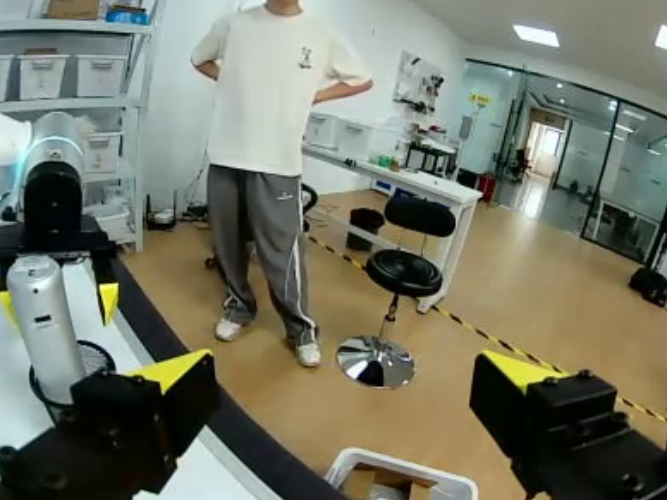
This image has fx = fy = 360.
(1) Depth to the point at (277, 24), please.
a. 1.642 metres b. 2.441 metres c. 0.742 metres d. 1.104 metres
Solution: d. 1.104 metres
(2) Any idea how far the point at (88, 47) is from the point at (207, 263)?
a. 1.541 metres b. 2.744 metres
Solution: a. 1.541 metres
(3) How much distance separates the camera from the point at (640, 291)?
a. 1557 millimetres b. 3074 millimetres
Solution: b. 3074 millimetres
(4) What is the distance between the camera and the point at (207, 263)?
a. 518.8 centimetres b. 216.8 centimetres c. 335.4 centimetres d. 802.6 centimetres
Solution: b. 216.8 centimetres
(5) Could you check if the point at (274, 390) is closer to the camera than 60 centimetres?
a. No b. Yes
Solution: a. No
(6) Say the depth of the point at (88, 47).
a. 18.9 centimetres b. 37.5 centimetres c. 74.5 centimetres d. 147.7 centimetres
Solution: d. 147.7 centimetres
